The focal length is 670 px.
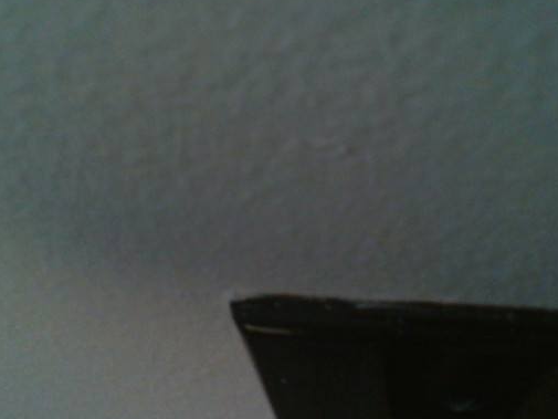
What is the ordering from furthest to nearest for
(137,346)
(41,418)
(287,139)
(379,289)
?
1. (41,418)
2. (137,346)
3. (379,289)
4. (287,139)

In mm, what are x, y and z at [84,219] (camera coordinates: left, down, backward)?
(23, 1, -80)

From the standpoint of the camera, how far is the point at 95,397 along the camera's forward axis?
5.50 inches

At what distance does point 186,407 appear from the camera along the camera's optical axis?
0.138 m

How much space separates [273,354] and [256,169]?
0.136 ft

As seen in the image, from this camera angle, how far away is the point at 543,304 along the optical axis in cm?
8.3

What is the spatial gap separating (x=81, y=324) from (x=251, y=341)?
0.029m

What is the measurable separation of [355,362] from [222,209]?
0.038m

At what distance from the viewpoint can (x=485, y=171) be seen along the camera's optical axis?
63 mm

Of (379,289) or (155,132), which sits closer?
(155,132)

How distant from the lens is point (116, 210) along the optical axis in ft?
0.253

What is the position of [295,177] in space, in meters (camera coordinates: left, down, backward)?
(-0.002, -0.003, -0.068)

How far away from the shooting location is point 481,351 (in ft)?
0.298

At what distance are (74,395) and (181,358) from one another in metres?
0.038

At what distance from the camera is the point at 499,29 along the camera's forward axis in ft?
0.164

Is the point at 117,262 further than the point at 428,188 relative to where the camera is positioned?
Yes

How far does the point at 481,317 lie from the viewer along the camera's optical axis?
0.086m

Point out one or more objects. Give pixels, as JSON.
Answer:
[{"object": "plate", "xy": [429, 386]}]
